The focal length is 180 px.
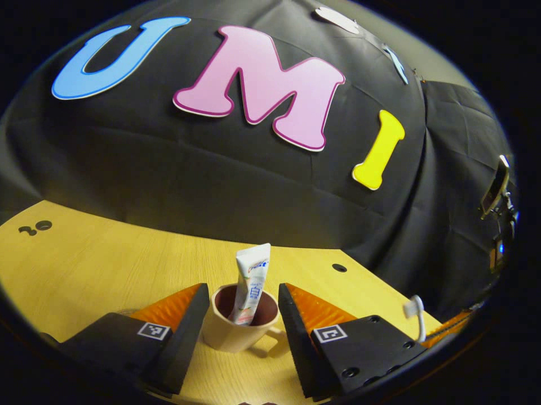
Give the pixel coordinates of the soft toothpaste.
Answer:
[251,281]

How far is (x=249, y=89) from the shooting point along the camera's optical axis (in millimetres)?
294

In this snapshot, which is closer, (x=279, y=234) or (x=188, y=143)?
(x=188, y=143)

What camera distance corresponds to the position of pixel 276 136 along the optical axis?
1.189 ft

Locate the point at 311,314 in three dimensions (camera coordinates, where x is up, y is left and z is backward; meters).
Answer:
(-0.082, -0.030, -0.095)

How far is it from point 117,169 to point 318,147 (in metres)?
0.462

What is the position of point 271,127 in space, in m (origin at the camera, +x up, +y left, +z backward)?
(0.178, -0.007, -0.350)

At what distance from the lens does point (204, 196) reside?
1.240 feet

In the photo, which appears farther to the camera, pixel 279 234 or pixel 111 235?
pixel 279 234

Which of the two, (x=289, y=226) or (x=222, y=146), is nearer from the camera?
(x=222, y=146)

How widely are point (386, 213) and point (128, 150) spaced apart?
905 mm

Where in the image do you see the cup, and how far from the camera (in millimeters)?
[233,329], 124 millimeters

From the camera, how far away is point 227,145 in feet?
1.100

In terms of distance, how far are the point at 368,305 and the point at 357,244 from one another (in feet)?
1.325

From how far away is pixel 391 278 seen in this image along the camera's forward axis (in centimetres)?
66.0

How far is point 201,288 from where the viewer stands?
0.125 metres

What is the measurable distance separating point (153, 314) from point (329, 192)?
49.3 cm

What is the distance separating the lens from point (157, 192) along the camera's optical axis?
334 millimetres

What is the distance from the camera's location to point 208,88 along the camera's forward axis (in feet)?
0.863
